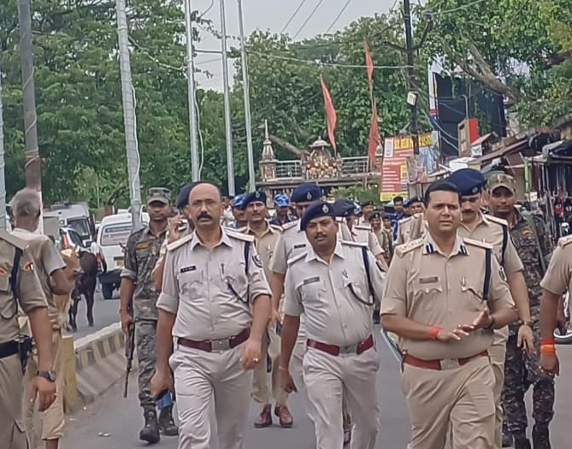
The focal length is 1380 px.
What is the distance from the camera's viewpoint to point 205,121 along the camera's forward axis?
193 ft

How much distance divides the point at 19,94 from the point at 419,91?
1686cm

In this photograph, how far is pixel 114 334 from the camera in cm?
1642

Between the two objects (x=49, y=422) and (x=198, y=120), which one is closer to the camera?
(x=49, y=422)

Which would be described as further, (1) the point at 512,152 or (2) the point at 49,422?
(1) the point at 512,152

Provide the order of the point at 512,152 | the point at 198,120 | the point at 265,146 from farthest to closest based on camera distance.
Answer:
the point at 265,146, the point at 198,120, the point at 512,152

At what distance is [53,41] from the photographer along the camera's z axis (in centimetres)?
4295

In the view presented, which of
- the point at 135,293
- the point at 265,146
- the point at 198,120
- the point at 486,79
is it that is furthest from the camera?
the point at 265,146

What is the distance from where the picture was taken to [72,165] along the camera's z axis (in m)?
43.1

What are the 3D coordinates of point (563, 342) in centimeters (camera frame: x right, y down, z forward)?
(338, 144, 1669)

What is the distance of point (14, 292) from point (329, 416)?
1867mm

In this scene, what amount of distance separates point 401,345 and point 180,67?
41.4 m

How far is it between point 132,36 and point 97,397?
3425 cm

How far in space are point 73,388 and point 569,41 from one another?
22.2 m

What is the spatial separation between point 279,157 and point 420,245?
68.6m

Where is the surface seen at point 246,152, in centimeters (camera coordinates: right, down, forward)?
(-187, -345, 6716)

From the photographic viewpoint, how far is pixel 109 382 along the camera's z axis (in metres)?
14.4

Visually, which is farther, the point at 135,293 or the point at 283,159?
the point at 283,159

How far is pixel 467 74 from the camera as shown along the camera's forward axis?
4588cm

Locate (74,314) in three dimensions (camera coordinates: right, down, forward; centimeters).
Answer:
(-341, 146, 2278)

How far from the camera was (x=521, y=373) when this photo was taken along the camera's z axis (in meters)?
8.95

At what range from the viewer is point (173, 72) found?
47.8 meters

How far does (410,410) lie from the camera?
22.3ft
